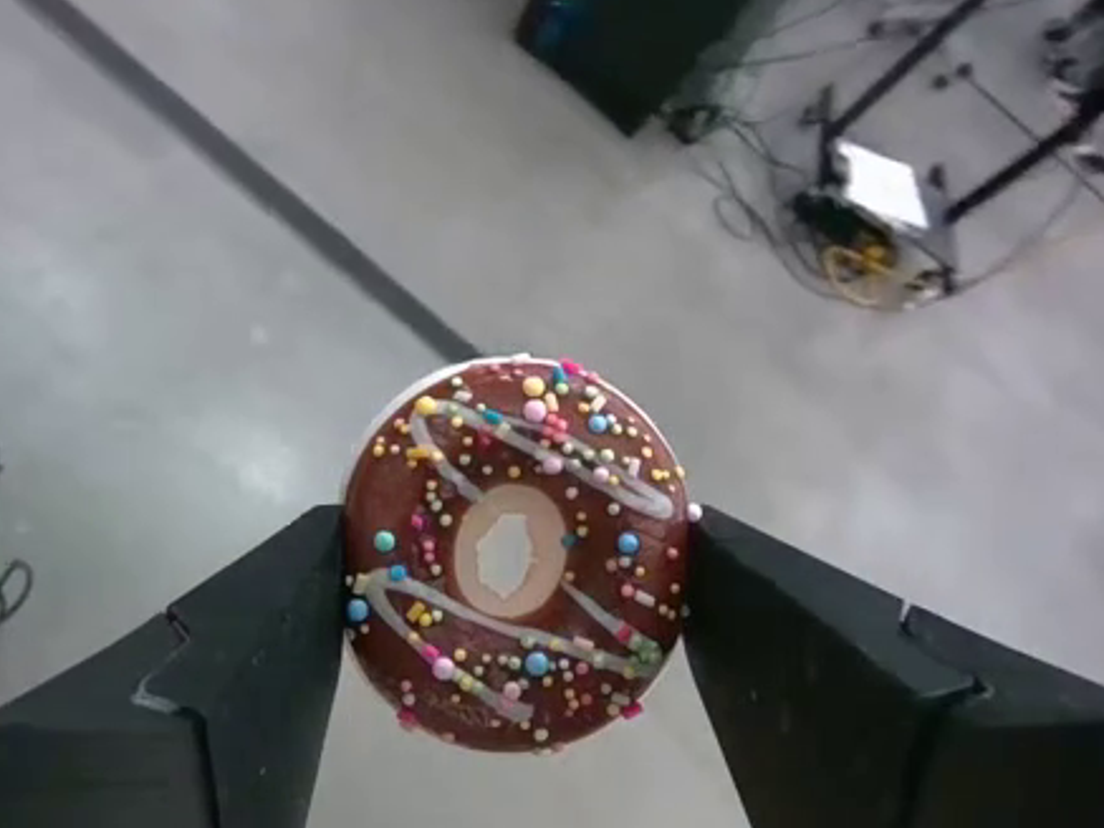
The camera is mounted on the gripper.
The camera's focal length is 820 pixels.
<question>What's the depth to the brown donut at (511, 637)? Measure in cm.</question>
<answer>around 10 centimetres</answer>
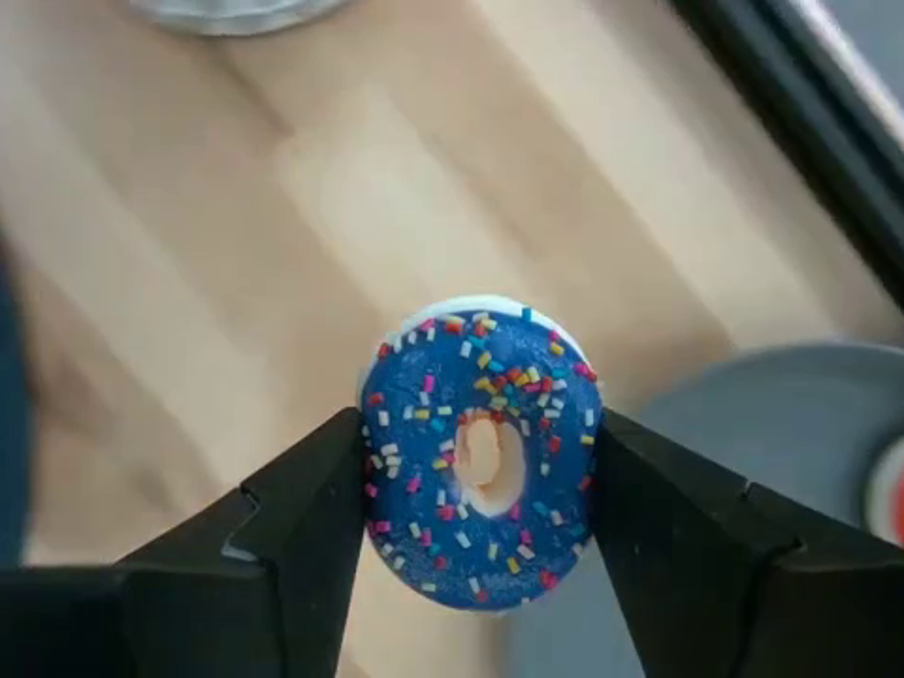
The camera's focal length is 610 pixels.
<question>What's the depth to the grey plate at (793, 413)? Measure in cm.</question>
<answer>around 20 centimetres</answer>
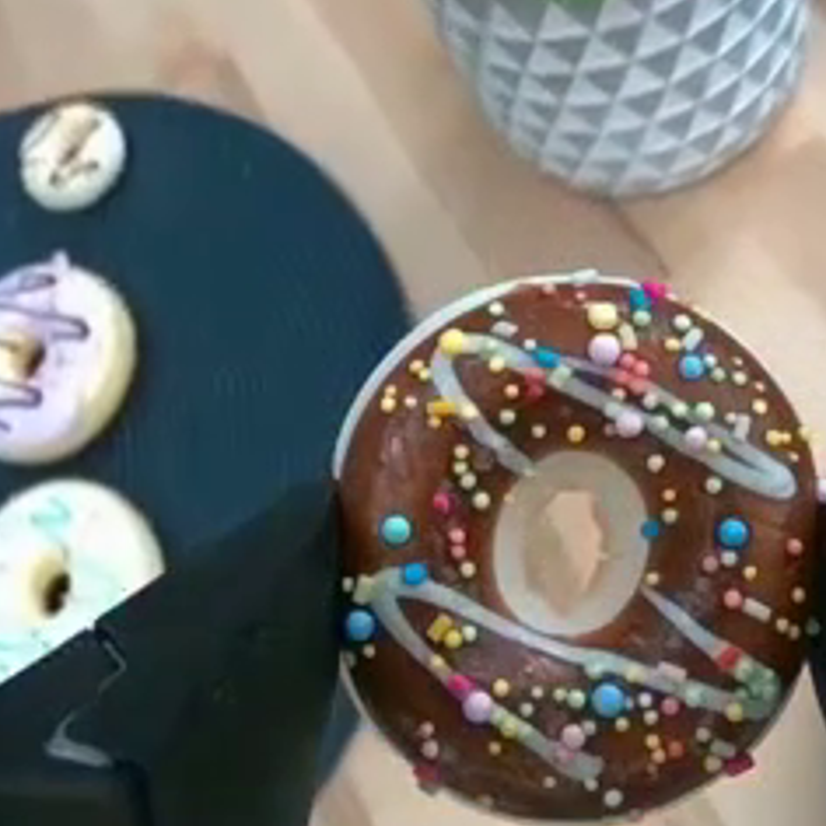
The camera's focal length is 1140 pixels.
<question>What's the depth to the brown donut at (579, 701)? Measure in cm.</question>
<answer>around 9 centimetres</answer>
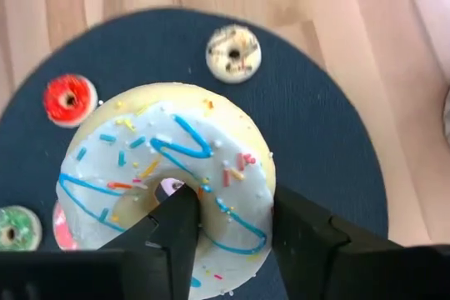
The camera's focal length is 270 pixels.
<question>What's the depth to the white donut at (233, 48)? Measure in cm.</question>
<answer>around 24 centimetres</answer>
